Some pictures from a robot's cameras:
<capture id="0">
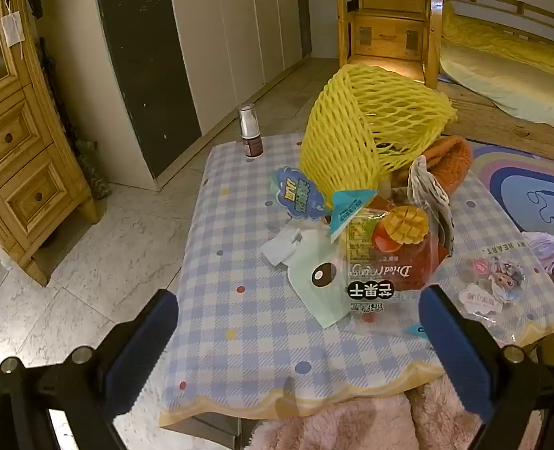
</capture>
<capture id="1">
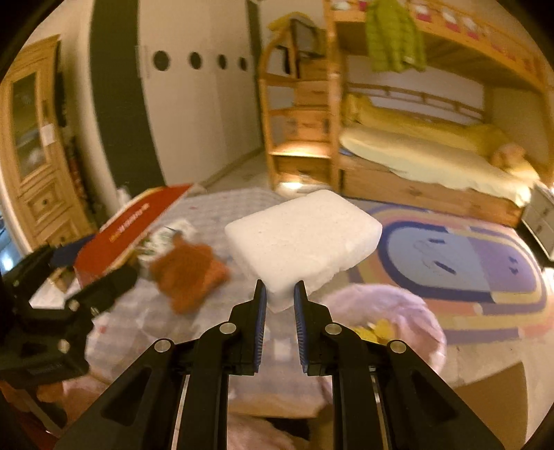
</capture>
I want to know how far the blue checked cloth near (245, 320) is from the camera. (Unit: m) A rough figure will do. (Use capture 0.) ~0.30 meters
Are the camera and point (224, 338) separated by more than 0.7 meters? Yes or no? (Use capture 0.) no
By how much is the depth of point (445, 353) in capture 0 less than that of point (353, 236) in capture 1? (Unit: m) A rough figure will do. 0.06 meters
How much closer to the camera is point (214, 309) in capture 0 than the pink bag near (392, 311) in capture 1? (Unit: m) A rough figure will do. 0.11 meters
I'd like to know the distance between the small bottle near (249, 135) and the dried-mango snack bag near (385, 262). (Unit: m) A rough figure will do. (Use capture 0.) ~0.34 meters
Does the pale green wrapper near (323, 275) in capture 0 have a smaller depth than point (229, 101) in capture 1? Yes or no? yes
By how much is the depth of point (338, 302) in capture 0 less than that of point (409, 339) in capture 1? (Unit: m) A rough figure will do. 0.07 meters
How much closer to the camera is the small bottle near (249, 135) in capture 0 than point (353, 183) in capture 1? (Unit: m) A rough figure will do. 0.76 meters
